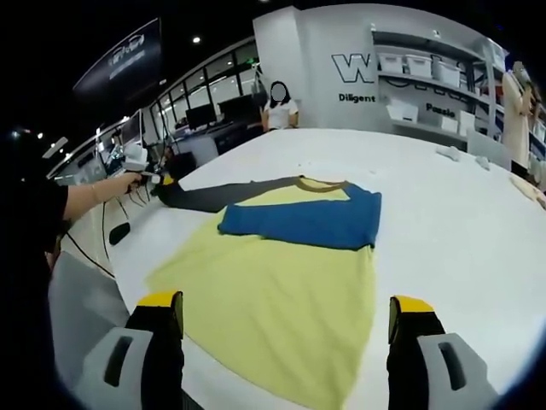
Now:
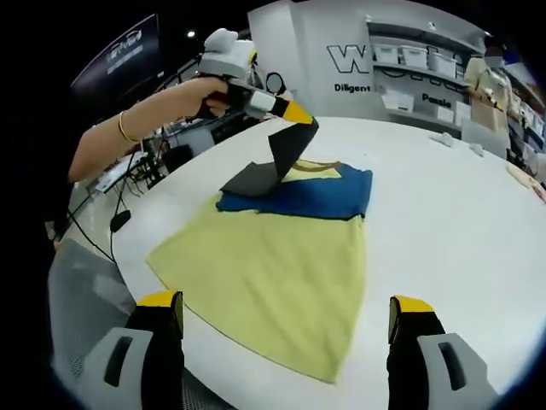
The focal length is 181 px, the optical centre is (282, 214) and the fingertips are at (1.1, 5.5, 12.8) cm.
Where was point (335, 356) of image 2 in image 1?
[340, 392]
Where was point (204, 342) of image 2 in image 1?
[205, 372]
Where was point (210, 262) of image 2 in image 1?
[212, 291]
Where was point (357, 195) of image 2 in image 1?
[367, 221]
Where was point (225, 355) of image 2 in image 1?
[228, 386]
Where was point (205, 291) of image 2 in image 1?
[206, 321]
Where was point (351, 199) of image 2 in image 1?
[359, 226]
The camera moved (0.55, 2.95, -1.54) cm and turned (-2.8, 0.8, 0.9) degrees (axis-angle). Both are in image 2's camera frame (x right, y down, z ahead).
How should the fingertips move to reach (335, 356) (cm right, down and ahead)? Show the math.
Same point in image 1: (340, 392)
Lens distortion: too large to triangulate
Depth ≈ 13.2 cm
Right of the camera ≈ 5.2 cm
Down from the camera ≈ 14.0 cm
Offset = (right, down, depth) − fingertips = (5.2, 14.0, 13.2) − (1.1, 5.5, 12.8) = (4.1, 8.5, 0.4) cm
Would closing now pinch that exact spot? no
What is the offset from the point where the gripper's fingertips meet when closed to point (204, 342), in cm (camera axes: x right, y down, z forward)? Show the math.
Same point in image 1: (205, 372)
Lens distortion: too large to triangulate
Depth ≈ 15.8 cm
Right of the camera ≈ -9.3 cm
Down from the camera ≈ 15.1 cm
Offset = (right, down, depth) − fingertips = (-9.3, 15.1, 15.8) − (1.1, 5.5, 12.8) = (-10.4, 9.6, 3.0) cm
Would closing now pinch that exact spot? no
